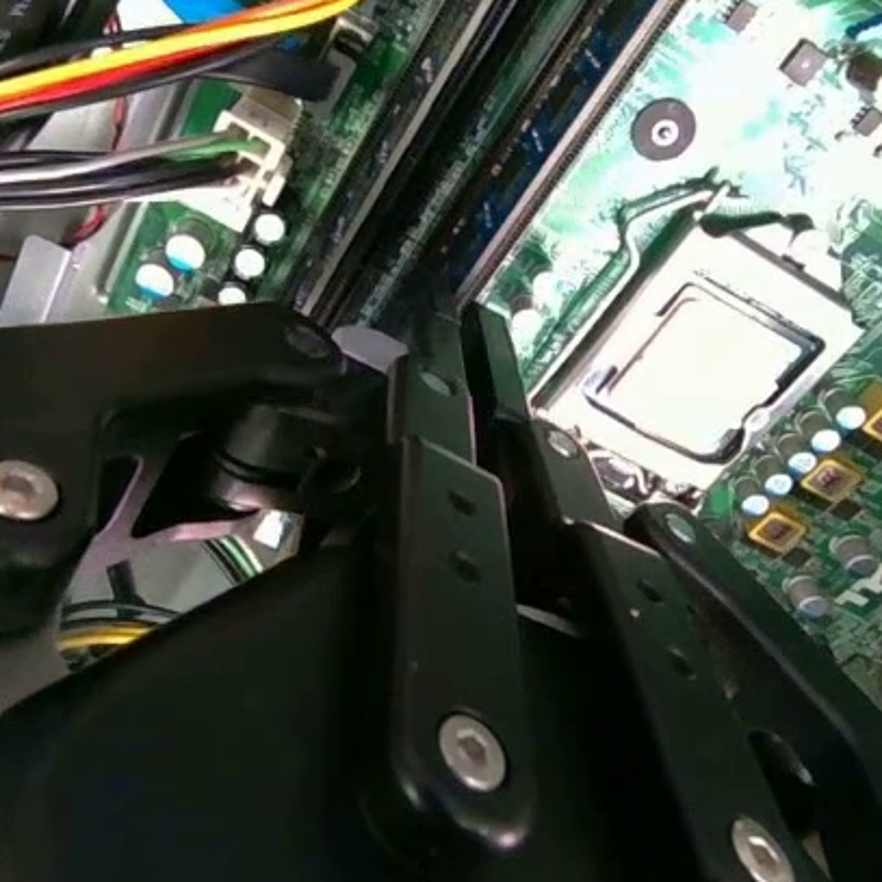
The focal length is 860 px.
would the square silver processor be more than 3in across
Answer yes or no.
No.

the depth at the square silver processor?
7.1in.

